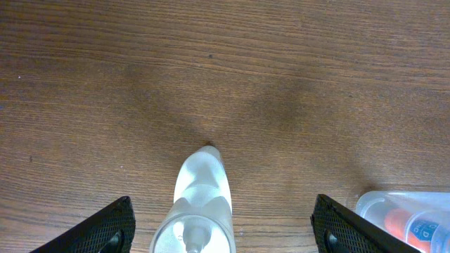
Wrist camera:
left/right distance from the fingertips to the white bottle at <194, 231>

left: 10 mm

